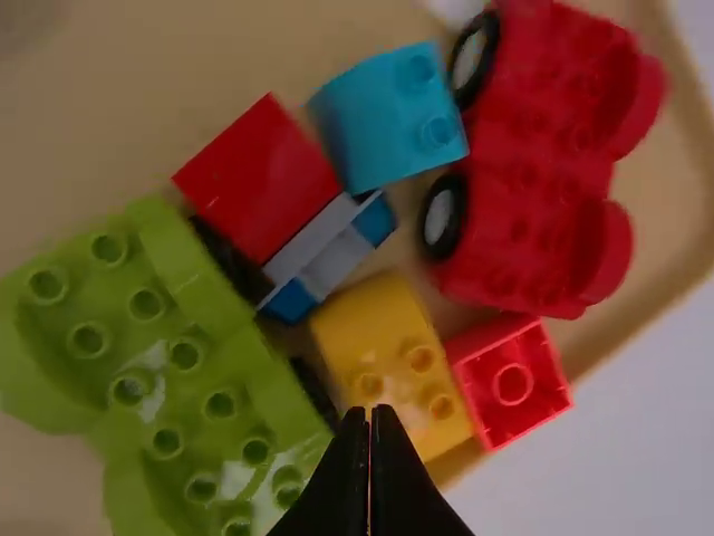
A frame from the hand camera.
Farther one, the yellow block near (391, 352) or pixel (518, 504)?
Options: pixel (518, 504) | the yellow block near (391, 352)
pixel (518, 504)
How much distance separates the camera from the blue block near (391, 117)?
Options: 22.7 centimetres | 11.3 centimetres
11.3 centimetres
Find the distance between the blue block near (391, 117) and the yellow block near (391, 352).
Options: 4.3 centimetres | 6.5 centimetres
6.5 centimetres
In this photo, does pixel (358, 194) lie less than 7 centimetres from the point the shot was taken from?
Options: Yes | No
No
